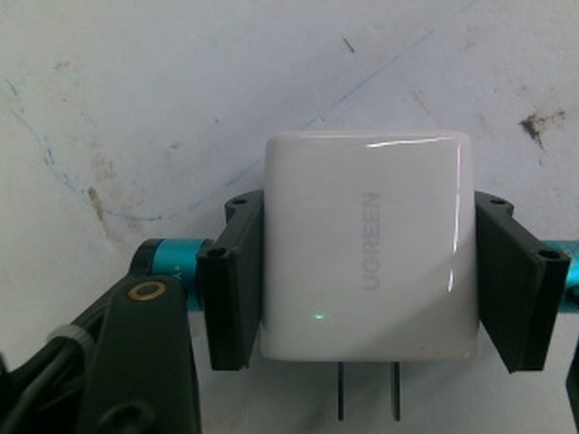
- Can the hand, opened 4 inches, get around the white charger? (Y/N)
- Y
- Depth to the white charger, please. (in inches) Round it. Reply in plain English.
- The estimated depth of the white charger from the camera is 3 inches.
